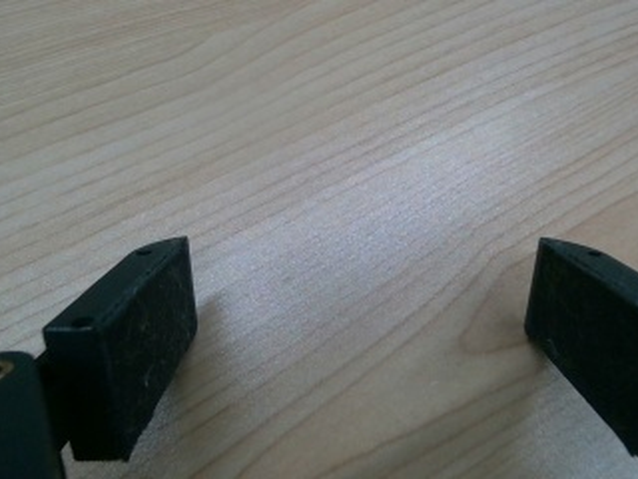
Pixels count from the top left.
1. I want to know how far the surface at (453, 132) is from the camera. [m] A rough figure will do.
Maybe 0.13 metres.
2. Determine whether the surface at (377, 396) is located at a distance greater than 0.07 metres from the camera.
Yes.
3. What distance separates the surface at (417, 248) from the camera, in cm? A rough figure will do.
That's 11 centimetres.
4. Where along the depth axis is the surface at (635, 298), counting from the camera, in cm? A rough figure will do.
The surface at (635, 298) sits about 6 centimetres away.
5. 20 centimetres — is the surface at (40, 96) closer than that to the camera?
Yes.
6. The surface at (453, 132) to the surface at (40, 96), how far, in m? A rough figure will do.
About 0.13 metres.
